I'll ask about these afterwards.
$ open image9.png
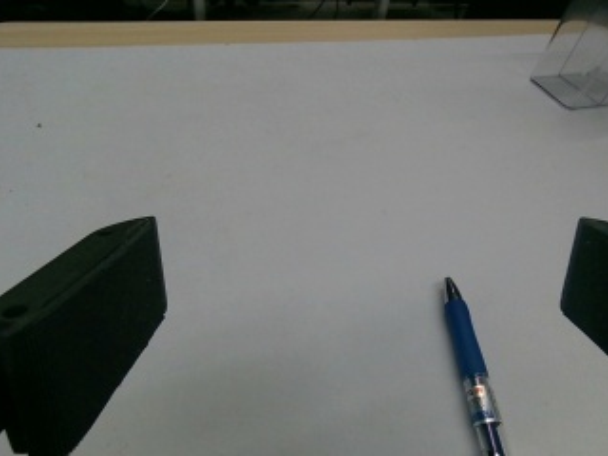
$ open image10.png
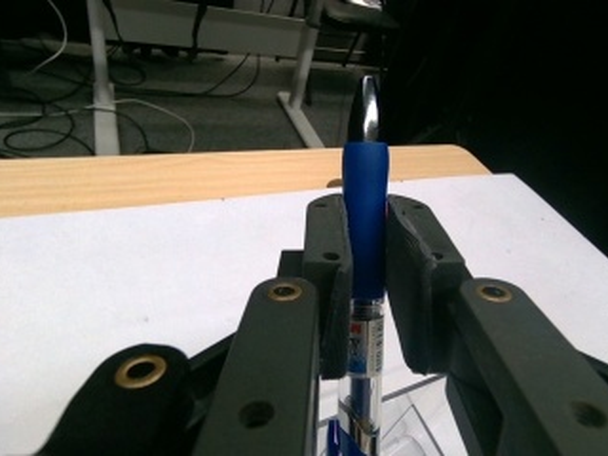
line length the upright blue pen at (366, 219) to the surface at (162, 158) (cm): 36.9
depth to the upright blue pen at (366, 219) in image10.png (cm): 10.0
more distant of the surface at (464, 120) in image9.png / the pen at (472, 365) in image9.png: surface at (464, 120) in image9.png
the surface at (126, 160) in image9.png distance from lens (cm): 26.3
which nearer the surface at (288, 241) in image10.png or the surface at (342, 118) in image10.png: surface at (288, 241) in image10.png
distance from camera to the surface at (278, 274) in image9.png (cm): 21.6
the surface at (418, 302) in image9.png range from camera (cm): 21.1
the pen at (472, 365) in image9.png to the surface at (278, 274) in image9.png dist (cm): 10.3
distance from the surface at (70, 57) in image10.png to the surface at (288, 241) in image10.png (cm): 174.4
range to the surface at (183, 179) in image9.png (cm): 25.6
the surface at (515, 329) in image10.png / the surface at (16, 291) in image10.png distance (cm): 29.9
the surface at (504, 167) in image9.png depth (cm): 29.6
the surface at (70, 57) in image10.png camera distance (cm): 168.4
